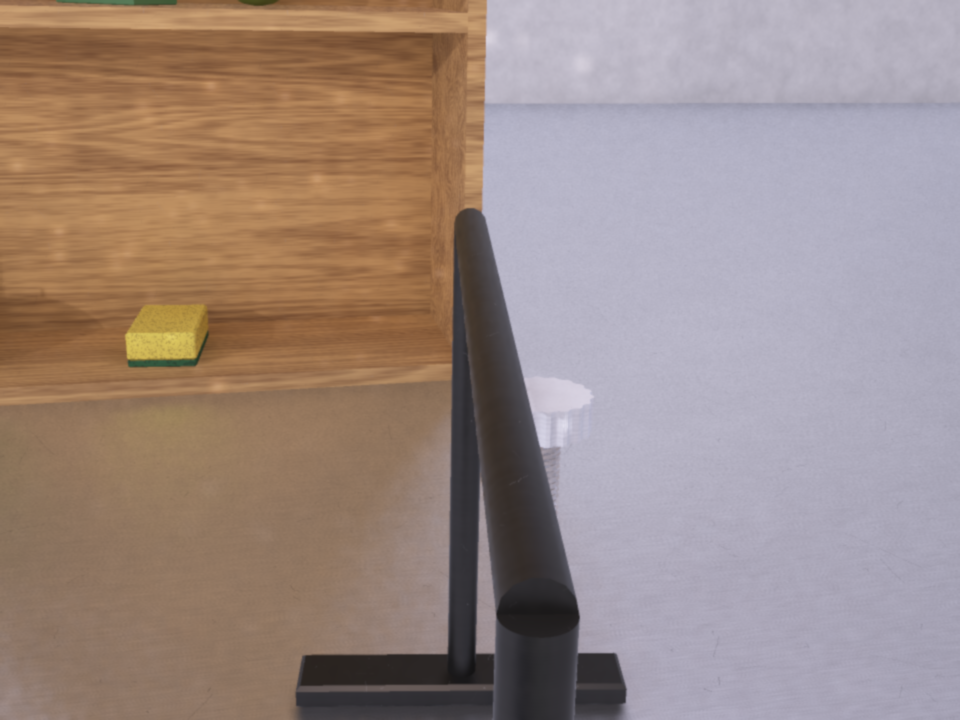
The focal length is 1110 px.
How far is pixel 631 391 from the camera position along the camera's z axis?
3.160 ft

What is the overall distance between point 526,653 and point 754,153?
2.28 meters

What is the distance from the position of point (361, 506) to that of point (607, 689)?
25.5 centimetres

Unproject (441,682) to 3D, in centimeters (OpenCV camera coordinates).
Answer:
(-1.9, 15.6, 54.0)

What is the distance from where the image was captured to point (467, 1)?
2.894ft

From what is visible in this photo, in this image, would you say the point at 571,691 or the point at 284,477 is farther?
the point at 284,477

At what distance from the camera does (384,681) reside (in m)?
0.54

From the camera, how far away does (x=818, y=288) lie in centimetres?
130.5

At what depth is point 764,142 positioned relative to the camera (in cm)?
250.2

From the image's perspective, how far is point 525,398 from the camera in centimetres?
26.8

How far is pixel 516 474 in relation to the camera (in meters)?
0.22

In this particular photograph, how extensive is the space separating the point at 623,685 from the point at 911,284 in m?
0.94

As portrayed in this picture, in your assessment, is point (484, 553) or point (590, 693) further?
point (484, 553)

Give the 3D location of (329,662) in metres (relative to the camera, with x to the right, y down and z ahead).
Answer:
(-0.075, 0.150, 0.553)

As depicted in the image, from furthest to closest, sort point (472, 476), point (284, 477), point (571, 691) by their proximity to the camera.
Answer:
point (284, 477) → point (472, 476) → point (571, 691)

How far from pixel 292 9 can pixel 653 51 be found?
2.50 meters

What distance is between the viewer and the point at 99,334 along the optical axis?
1.03 m

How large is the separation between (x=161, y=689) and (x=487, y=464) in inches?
14.99

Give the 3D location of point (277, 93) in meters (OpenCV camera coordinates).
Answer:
(-0.185, -0.244, 1.017)

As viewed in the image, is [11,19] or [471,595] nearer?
[471,595]

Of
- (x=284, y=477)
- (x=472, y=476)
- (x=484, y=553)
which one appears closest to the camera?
(x=472, y=476)

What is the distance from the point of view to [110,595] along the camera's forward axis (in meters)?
0.63

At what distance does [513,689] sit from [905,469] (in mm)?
708
